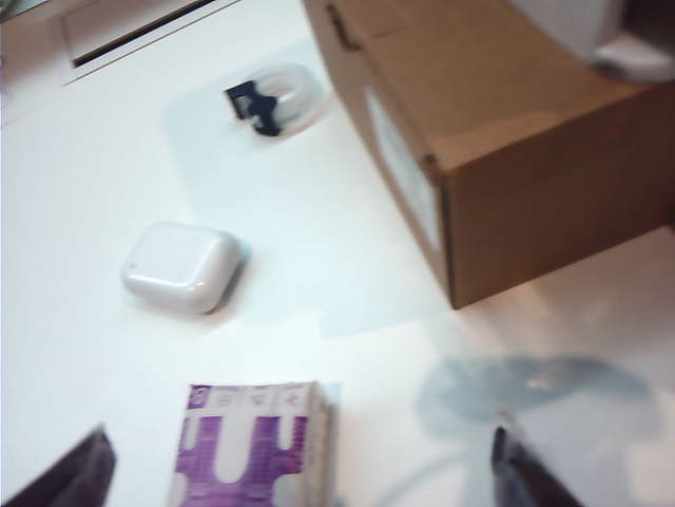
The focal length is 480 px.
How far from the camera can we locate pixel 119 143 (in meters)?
0.317

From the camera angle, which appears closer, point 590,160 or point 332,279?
point 590,160

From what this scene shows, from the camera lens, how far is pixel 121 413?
0.215 m

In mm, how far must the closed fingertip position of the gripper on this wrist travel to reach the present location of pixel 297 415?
74

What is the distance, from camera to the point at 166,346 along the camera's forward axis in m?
0.228

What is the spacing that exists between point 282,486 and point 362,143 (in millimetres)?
183

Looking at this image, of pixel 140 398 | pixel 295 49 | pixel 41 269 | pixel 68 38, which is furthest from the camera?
pixel 68 38

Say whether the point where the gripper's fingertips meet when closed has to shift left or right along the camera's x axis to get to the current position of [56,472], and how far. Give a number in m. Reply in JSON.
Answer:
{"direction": "left", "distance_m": 0.040}

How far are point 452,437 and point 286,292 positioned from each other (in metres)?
0.099

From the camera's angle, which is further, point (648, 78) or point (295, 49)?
point (295, 49)

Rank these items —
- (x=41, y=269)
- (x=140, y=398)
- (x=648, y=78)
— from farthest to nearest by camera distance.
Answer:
(x=41, y=269) → (x=140, y=398) → (x=648, y=78)

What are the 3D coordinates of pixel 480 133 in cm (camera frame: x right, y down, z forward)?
(3.9, -3.5, 13.9)

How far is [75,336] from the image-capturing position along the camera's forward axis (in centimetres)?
24.2

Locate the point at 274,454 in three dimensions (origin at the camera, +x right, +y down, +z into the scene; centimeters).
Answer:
(-2.4, 6.6, 16.0)

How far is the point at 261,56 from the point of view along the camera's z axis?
1.099 ft

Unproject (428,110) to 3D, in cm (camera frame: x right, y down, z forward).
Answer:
(2.5, -4.5, 14.8)

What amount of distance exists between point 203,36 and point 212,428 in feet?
1.000

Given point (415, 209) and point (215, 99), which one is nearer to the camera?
point (415, 209)

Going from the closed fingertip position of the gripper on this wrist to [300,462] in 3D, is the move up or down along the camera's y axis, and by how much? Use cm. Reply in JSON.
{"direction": "down", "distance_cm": 3.1}

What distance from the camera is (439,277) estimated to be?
20.3 cm

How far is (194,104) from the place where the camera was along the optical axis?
1.056 ft

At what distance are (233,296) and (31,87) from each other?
28.5cm

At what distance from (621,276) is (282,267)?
0.496 ft

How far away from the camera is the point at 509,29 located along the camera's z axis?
0.525ft

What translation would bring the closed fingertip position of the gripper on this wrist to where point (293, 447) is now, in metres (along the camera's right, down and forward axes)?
(-0.008, 0.026, 0.066)

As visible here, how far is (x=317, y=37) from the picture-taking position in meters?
0.277

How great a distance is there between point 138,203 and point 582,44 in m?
0.240
